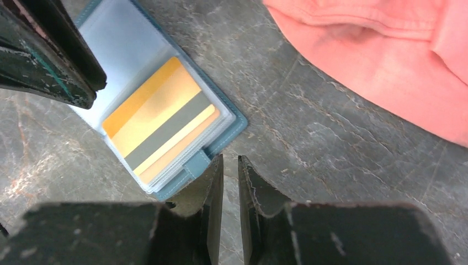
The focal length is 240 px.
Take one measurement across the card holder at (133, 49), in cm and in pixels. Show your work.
Real size: about 9.8 cm
Edge pixels: (99, 131), (184, 52)
Apparent size = sqrt((184 - 99)^2 + (131 - 52)^2) = 116 px
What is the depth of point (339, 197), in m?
0.192
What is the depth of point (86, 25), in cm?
18.6
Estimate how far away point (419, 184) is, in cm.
18.4
